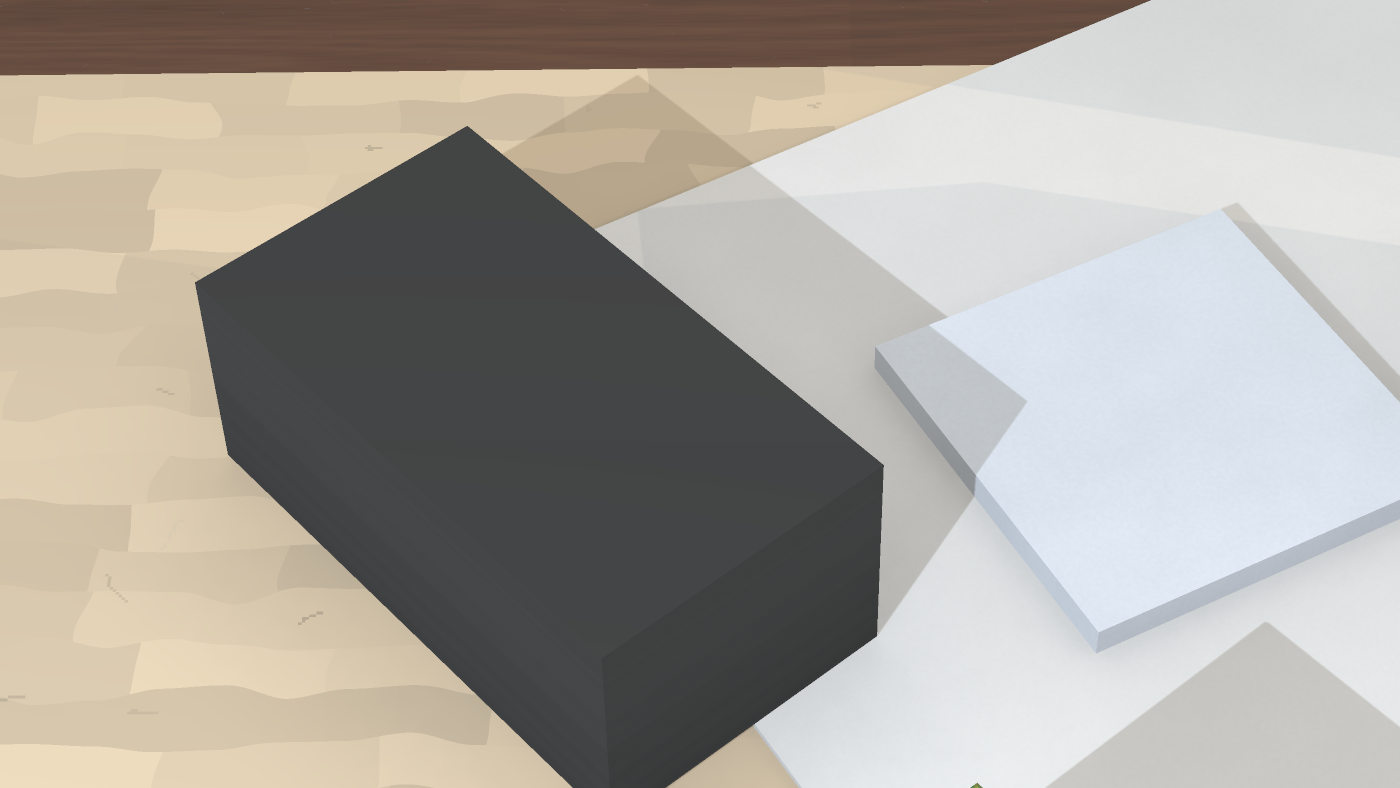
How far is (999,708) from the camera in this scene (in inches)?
20.83

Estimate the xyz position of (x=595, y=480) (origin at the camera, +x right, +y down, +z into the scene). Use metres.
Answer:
(-0.017, 0.014, 0.506)

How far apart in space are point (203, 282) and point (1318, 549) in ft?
0.655

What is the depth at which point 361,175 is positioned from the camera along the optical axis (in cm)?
62.3

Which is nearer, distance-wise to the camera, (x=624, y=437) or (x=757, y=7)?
(x=624, y=437)

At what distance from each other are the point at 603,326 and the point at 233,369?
2.65 inches

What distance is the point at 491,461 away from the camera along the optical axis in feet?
1.671

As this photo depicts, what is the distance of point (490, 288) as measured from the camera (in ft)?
1.759

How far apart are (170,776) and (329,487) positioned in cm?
5.6

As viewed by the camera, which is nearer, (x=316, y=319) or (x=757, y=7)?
(x=316, y=319)

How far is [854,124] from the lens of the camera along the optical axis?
24.75 inches

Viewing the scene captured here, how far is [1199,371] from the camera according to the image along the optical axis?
1.880ft

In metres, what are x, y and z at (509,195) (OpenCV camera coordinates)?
(-0.034, -0.035, 0.552)

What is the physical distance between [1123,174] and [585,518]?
16.7 centimetres

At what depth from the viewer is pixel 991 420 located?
0.566 metres

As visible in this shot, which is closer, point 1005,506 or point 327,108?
point 1005,506

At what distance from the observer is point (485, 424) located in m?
0.515
